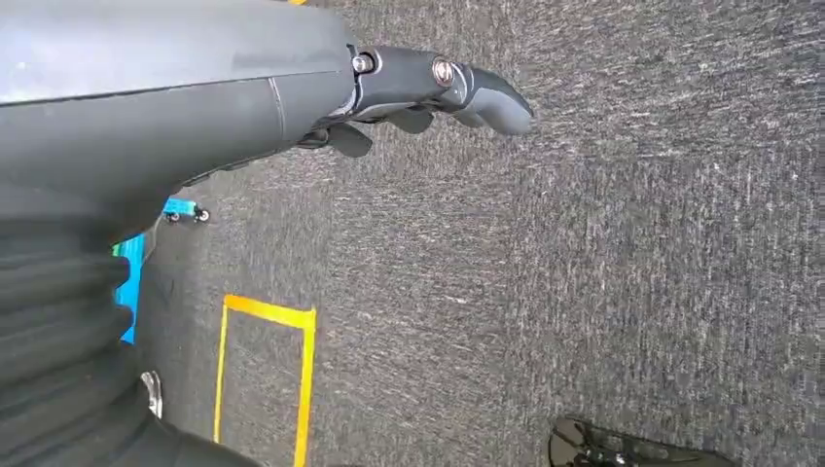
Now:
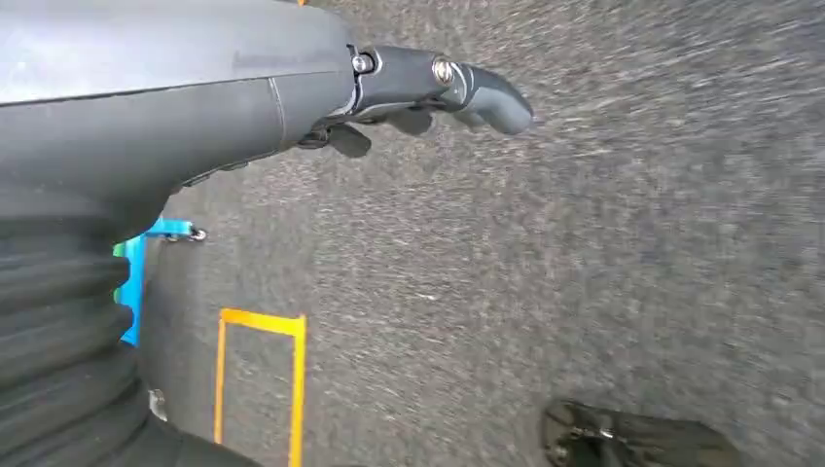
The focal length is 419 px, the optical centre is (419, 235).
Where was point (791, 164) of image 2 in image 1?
out of view
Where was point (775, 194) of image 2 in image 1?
out of view
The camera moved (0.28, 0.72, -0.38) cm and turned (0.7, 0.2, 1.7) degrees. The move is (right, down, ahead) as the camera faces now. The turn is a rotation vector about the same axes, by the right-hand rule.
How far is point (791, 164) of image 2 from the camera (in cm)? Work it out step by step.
Same point in image 1: out of view, so can't triangulate
Depth by eye: about 30.5 cm
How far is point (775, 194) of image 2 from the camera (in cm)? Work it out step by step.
Same point in image 1: out of view, so can't triangulate
Depth by eye: about 31.1 cm
